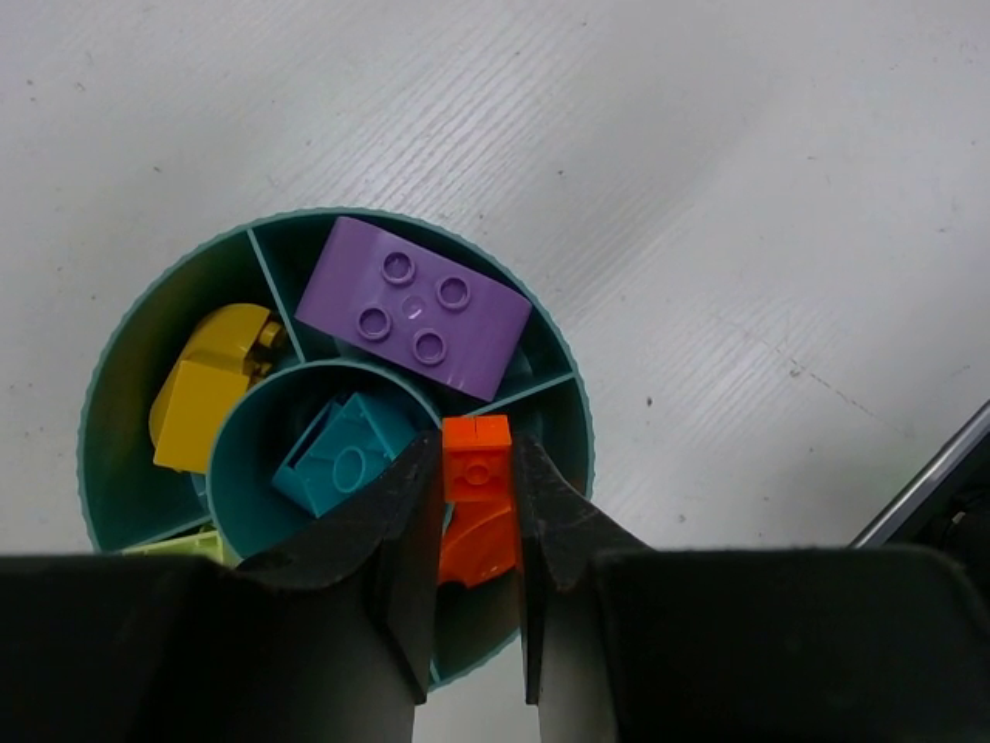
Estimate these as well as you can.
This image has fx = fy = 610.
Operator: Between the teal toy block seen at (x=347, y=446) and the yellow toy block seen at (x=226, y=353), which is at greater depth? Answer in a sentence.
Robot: Comparing the yellow toy block seen at (x=226, y=353) and the teal toy block seen at (x=347, y=446), the more distant object is the yellow toy block.
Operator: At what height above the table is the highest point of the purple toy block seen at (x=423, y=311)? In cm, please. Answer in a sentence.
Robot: The top of the purple toy block seen at (x=423, y=311) is 11.2cm above the table.
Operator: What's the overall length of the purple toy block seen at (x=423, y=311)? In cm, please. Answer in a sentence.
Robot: The length of the purple toy block seen at (x=423, y=311) is about 5.9cm.
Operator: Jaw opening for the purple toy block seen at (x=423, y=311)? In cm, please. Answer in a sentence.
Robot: The purple toy block seen at (x=423, y=311) has a width of 3.0cm.
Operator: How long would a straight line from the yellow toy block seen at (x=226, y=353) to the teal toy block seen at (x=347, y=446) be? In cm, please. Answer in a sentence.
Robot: The segment joining the yellow toy block seen at (x=226, y=353) and the teal toy block seen at (x=347, y=446) has a length of 6.3cm.
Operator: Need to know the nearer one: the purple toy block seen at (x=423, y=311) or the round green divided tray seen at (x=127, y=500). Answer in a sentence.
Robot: In the depth comparison of the purple toy block seen at (x=423, y=311) and the round green divided tray seen at (x=127, y=500), the closer one is the purple toy block.
